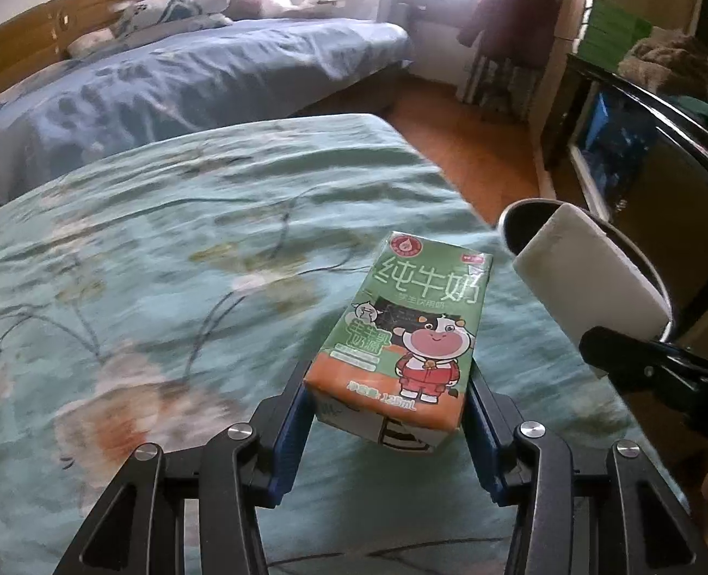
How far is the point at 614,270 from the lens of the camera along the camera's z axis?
11.9cm

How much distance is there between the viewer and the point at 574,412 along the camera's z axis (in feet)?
0.468

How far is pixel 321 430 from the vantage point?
5.39 inches

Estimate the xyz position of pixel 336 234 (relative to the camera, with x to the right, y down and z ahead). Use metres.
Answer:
(-0.012, -0.035, 0.220)

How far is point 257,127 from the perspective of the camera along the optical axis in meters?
0.333

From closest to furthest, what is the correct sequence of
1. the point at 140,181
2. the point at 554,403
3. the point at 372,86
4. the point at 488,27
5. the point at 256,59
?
the point at 554,403 < the point at 140,181 < the point at 256,59 < the point at 372,86 < the point at 488,27

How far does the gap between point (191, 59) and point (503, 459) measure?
2.324 feet

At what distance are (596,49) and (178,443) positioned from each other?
5.597 ft

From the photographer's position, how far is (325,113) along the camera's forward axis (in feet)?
3.224

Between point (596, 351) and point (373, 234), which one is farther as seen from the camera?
point (373, 234)

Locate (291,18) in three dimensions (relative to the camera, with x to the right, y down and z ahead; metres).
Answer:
(-0.423, -1.595, 1.509)

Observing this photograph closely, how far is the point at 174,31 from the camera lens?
1.096m

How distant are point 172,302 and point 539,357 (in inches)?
8.38

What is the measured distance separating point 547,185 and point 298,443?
1.396m

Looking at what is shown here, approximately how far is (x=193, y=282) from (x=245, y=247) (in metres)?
0.041

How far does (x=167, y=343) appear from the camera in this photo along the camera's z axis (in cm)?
15.8

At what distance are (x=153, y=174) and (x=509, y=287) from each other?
316mm

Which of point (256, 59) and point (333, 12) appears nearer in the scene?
point (256, 59)

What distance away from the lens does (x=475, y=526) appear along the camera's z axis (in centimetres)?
10.8

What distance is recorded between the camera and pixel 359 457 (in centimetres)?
13.0

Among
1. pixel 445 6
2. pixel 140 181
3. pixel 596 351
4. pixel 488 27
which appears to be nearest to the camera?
pixel 596 351

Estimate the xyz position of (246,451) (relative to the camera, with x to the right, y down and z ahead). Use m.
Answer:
(-0.027, 0.040, 0.073)
